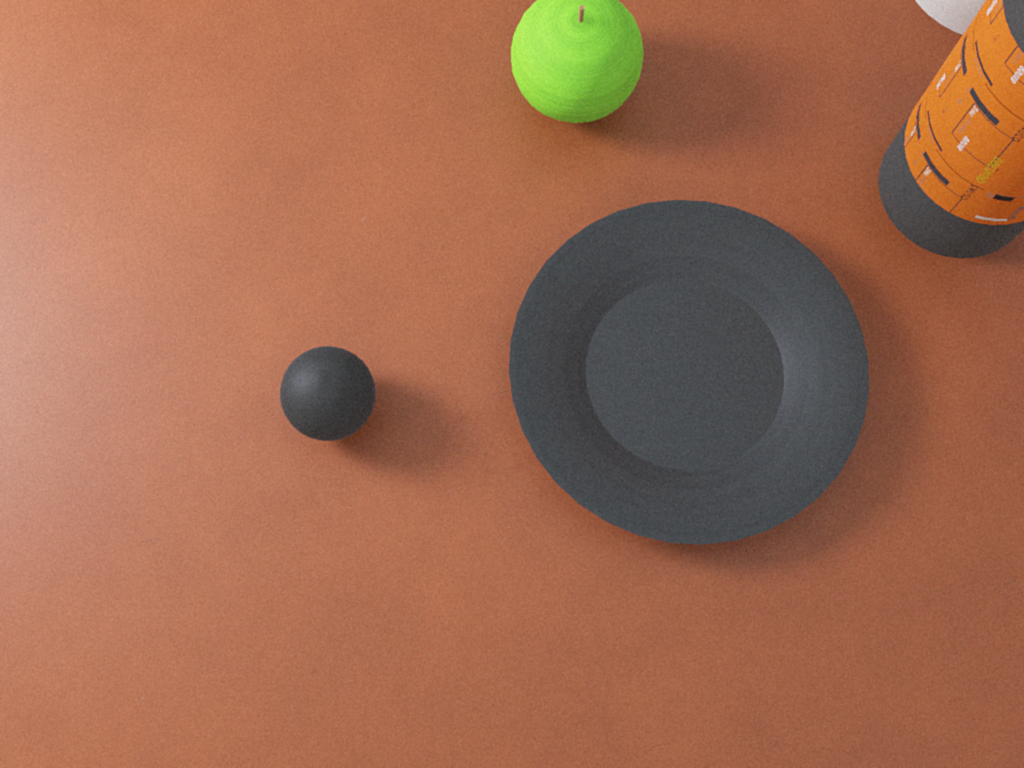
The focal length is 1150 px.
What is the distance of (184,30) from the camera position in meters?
0.593

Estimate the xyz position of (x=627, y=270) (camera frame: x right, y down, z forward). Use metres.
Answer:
(0.055, -0.054, 0.547)

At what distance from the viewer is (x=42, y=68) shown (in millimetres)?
587

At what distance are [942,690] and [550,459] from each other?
0.199 metres

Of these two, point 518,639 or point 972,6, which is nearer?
point 518,639

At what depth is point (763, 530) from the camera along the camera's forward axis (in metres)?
0.505

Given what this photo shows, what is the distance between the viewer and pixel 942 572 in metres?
0.516

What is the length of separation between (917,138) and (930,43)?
4.19 inches

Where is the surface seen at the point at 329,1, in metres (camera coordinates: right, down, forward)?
(-0.095, -0.199, 0.598)

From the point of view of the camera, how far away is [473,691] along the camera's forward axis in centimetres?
50.2

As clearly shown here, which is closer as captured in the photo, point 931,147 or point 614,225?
point 931,147

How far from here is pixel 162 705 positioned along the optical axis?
0.500 metres

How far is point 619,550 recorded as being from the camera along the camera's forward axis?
51.9 cm

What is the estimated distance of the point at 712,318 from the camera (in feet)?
1.789

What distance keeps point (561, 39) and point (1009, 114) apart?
0.196m

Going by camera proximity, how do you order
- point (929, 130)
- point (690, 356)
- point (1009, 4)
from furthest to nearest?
1. point (690, 356)
2. point (929, 130)
3. point (1009, 4)

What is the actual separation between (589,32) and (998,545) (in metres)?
0.299
